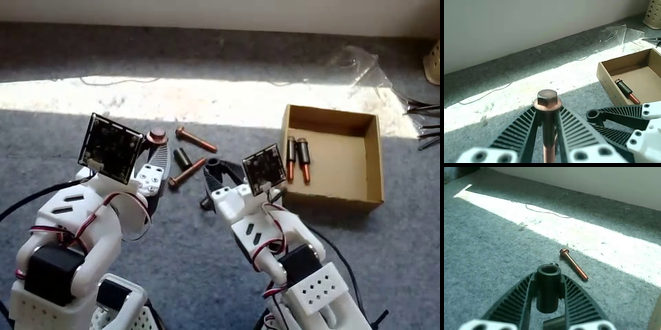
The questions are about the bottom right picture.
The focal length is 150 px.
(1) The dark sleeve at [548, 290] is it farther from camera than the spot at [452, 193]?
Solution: No
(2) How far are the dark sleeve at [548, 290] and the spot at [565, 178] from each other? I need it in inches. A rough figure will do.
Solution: 17 inches
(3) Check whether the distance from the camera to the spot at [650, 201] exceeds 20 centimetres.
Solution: Yes
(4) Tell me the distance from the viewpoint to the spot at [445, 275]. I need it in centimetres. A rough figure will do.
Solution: 29 centimetres
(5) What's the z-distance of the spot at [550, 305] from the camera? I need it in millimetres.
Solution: 120 millimetres
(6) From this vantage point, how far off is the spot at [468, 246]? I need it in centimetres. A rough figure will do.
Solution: 34 centimetres
